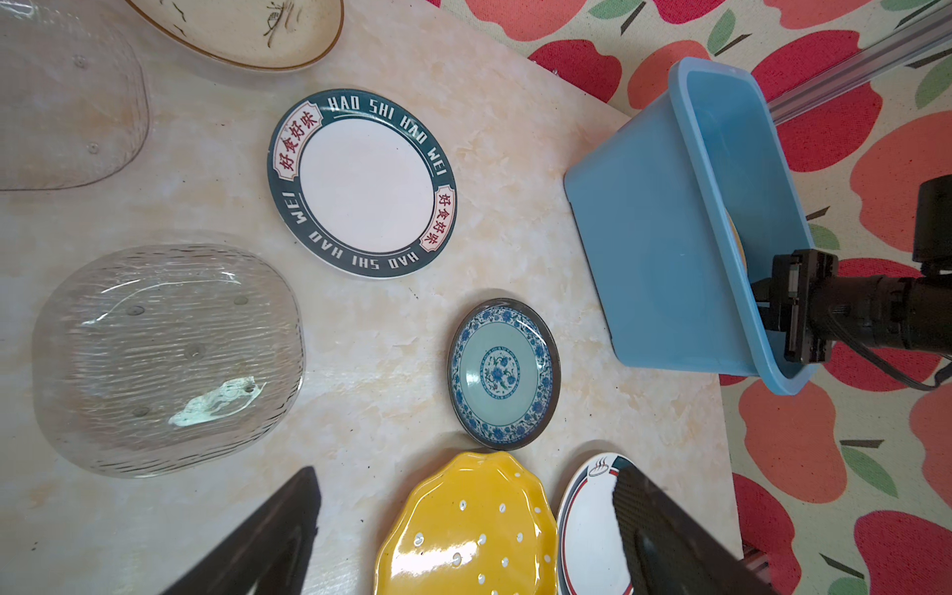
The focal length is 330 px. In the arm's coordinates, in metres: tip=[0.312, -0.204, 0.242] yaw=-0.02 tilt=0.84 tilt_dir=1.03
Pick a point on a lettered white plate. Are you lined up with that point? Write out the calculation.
Lettered white plate: pixel (366, 185)
Spot straight below the gripper: (337, 413)
Offset right in the picture ≈ 0.009 m
Offset up in the picture ≈ 0.205 m
Picture right, in the arm's axes = (cos(yaw), sin(yaw)) = (cos(-0.02), sin(-0.02)) = (1.000, -0.020)
Picture up, in the arm's axes = (-sin(yaw), cos(yaw)) = (0.020, 1.000)
Move = offset right × picture right + offset up × picture up = 0.009 × (1.000, -0.020) + 0.205 × (0.020, 1.000) = (0.013, 0.205) m
Goal = tip + move = (0.312, -0.204) + (0.013, 0.205) = (0.325, 0.001) m
Distance to move = √(0.013² + 0.205²) = 0.205 m
Lined up (within 0.02 m)? 0.205 ≥ 0.02, so no
